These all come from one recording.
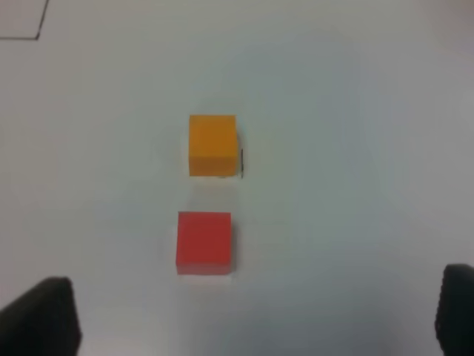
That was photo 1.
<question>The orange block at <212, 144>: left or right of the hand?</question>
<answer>left</answer>
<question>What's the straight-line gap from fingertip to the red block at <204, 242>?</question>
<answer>approx. 21.2 cm</answer>
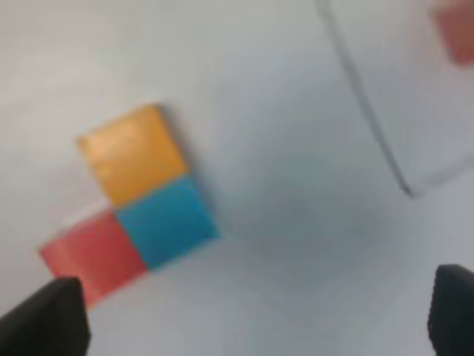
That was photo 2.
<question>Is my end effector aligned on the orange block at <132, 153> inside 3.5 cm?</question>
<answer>no</answer>
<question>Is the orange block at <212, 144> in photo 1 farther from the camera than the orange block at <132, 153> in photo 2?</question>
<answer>yes</answer>
